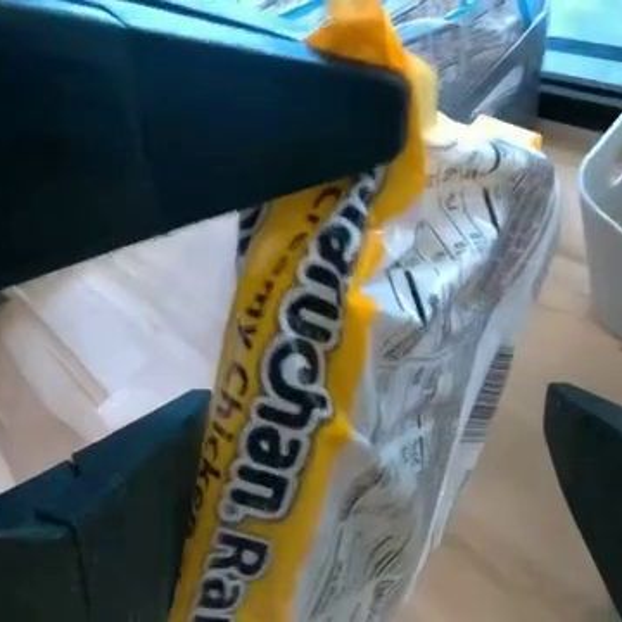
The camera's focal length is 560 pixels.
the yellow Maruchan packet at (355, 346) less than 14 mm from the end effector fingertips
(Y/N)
N
